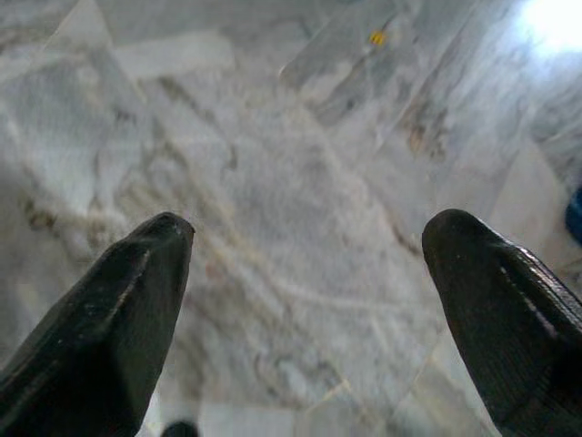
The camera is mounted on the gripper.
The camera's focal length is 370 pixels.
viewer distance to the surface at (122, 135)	76 cm.
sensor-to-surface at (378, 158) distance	86 cm.
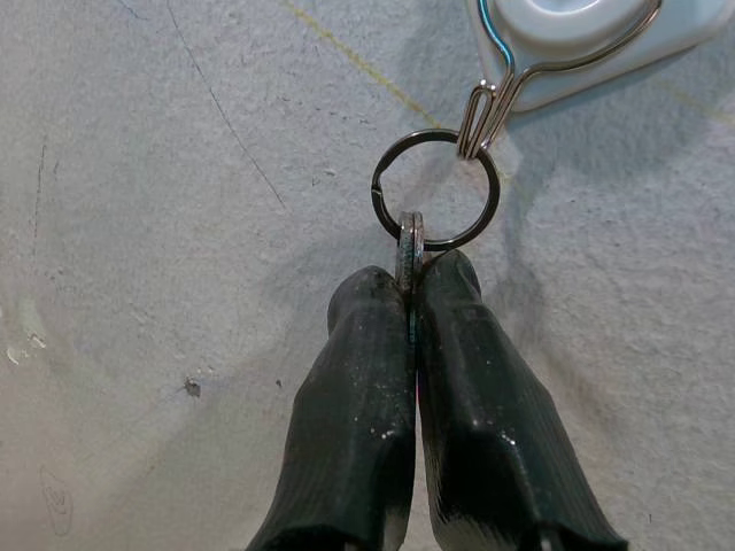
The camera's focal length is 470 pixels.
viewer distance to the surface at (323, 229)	13 cm.
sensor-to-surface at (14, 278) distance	21 cm.
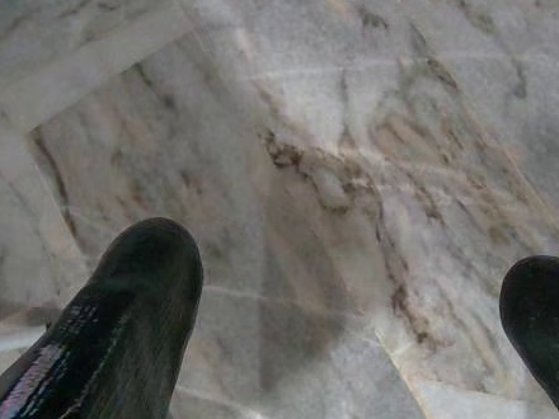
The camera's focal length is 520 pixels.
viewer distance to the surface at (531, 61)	78 cm.
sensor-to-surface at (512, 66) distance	78 cm.
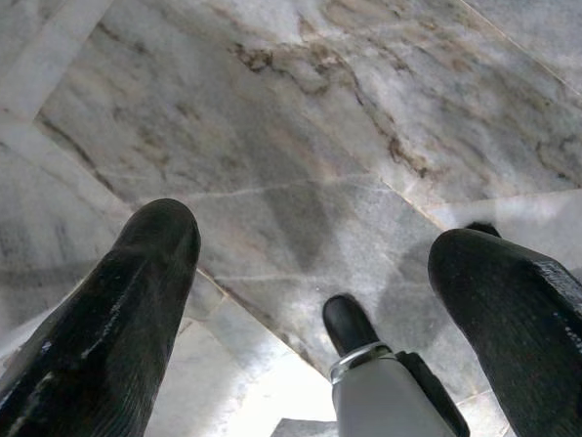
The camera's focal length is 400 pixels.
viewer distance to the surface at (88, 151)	67 cm.
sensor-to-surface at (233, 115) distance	66 cm.
